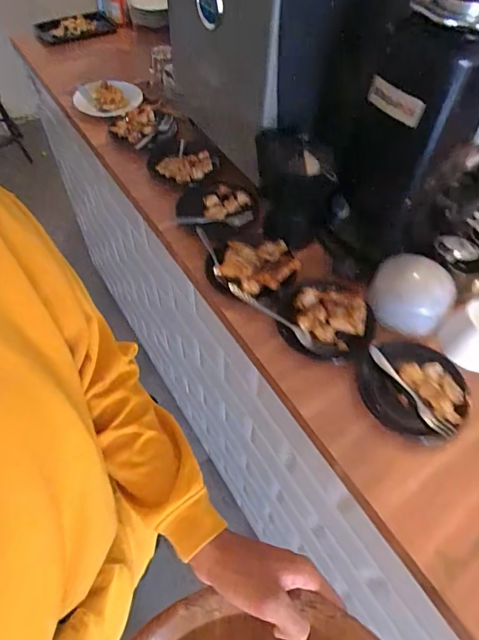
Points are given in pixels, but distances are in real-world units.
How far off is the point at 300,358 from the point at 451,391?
0.196 meters

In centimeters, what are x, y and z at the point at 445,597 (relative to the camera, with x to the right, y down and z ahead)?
(20.7, 27.8, 42.8)

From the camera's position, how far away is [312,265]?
2.297ft

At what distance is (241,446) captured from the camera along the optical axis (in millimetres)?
947

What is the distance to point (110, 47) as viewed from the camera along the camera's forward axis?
3.698 feet

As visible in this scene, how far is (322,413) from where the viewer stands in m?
0.542

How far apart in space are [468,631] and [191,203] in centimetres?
69.5

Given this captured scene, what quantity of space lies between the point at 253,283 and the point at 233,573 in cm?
39.1

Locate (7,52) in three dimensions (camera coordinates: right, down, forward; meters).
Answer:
(-0.631, -0.728, 1.162)

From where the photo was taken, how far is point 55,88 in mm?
970

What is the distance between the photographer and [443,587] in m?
0.432

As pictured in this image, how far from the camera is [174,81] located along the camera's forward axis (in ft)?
3.050

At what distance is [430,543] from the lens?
0.455m

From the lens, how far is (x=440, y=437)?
0.519 m

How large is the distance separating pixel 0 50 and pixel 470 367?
1392 mm

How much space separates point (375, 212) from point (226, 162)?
1.025ft

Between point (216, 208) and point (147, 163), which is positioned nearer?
point (216, 208)

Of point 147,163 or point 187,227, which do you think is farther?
point 147,163

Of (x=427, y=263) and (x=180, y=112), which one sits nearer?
(x=427, y=263)

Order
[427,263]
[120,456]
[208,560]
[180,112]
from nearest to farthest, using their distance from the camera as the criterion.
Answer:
[208,560]
[120,456]
[427,263]
[180,112]

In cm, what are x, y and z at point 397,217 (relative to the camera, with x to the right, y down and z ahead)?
(30.4, -19.8, 82.1)

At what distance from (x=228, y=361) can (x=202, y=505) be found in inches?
15.18

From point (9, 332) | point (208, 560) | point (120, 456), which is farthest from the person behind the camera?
point (120, 456)
